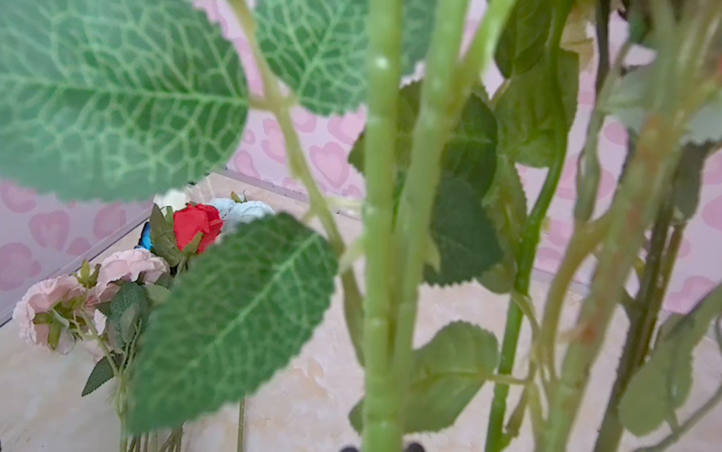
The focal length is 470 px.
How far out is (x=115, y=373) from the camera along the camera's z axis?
1.558 ft

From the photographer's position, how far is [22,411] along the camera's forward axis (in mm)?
500

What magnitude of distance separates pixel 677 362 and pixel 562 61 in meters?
0.08

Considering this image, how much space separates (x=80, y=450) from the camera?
46.4cm

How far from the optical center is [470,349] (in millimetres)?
129

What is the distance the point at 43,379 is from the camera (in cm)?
52.9

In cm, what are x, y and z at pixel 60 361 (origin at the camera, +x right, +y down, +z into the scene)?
(-33.5, 14.1, 54.5)

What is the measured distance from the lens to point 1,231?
645 millimetres

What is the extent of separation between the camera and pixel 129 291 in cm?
51.3

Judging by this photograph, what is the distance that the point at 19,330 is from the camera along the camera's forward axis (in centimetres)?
58.3

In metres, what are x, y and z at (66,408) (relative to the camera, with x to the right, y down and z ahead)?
(-0.301, 0.174, 0.499)

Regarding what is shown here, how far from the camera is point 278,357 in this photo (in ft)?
0.26

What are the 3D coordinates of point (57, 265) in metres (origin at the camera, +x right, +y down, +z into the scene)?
(-0.454, 0.053, 0.723)
